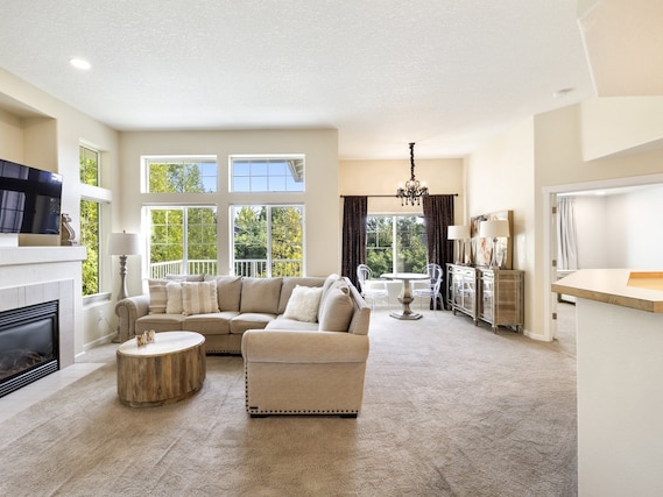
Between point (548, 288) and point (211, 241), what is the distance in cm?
492

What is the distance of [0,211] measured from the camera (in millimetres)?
3006

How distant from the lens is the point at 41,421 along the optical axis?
2497mm

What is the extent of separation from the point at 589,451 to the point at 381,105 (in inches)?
151

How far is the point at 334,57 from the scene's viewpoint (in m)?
3.11

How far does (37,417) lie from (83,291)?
2320mm

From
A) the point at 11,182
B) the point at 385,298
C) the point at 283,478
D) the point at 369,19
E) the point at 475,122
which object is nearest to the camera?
the point at 283,478

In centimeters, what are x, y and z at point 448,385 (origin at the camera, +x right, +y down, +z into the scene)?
(109, 130, 328)

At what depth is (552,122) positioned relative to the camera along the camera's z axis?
15.3ft

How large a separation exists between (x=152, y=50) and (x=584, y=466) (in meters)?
4.05

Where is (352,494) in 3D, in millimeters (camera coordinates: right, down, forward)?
(108, 1308, 1829)

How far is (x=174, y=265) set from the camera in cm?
536

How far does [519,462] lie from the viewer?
214 cm

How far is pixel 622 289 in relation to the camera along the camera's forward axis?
1.48 m

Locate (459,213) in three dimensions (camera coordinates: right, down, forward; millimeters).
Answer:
(2609, -717, 7128)

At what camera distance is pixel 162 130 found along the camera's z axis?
5.08 metres

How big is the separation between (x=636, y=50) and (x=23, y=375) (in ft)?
17.0

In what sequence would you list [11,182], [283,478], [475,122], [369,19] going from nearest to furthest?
[283,478] → [369,19] → [11,182] → [475,122]

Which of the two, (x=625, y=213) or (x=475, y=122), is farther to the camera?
(x=625, y=213)

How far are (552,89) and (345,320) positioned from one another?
354 cm

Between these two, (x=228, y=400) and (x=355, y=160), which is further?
(x=355, y=160)

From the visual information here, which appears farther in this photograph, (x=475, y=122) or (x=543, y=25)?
(x=475, y=122)

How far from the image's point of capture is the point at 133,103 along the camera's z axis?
4019 mm
